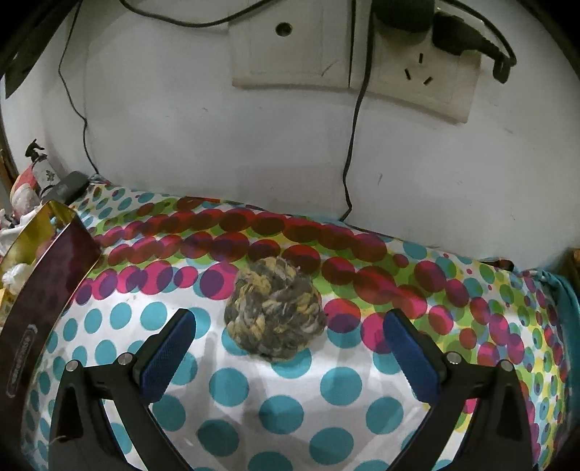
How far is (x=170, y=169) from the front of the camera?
21.6 cm

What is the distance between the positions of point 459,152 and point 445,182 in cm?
2.8

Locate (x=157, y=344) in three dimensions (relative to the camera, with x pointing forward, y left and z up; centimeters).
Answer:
(7.3, 5.3, -4.0)

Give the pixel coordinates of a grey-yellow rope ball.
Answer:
(275,313)

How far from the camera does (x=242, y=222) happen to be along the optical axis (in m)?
0.20

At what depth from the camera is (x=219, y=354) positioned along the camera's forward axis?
122mm

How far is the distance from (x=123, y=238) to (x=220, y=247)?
11.8 cm

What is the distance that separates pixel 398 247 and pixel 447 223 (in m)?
0.05

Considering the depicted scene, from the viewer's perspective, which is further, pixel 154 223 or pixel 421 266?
pixel 154 223

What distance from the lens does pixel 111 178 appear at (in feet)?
0.86

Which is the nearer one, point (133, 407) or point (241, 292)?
point (133, 407)

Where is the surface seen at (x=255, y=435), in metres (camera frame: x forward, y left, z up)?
(0.089, 0.019, -0.104)

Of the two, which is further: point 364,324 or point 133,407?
point 364,324

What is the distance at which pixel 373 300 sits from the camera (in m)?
0.15

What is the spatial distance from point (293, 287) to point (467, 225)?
0.568ft

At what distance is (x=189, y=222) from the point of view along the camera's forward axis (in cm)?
20.2

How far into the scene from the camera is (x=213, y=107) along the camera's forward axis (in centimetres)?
15.2

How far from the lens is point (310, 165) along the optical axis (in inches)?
6.73
